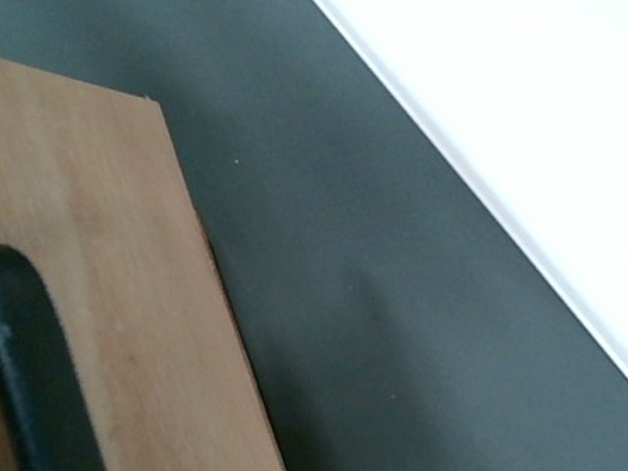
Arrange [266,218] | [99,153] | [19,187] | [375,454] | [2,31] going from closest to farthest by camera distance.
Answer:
[19,187] < [99,153] < [375,454] < [266,218] < [2,31]

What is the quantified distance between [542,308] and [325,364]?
0.446ft

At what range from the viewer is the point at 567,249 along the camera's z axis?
326 mm

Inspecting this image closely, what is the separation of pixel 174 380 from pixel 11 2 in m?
0.42

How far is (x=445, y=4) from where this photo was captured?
1.169 feet

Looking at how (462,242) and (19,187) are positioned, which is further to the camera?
(462,242)

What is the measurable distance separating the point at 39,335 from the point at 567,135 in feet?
0.91

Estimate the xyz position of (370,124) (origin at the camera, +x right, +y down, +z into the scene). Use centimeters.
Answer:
(3.3, -6.4, 38.1)

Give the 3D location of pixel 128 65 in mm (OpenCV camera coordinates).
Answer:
(-128, -118, 471)

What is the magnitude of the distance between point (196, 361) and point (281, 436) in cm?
19.4

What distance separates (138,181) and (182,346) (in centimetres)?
7.1

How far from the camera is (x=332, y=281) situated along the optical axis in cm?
39.6

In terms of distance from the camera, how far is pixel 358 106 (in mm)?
385

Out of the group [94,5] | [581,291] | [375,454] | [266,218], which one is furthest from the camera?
[94,5]

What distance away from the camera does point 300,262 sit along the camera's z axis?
0.41 metres

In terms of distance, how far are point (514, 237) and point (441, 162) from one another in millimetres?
58

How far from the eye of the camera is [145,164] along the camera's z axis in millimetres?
276

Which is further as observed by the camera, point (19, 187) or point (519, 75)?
point (519, 75)

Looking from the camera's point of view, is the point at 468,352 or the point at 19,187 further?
the point at 468,352

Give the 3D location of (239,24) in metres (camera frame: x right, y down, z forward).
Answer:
(-0.047, -0.133, 0.425)

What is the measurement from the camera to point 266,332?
0.42m

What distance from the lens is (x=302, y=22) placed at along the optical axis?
0.40 metres

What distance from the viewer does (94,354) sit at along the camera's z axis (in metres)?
0.21
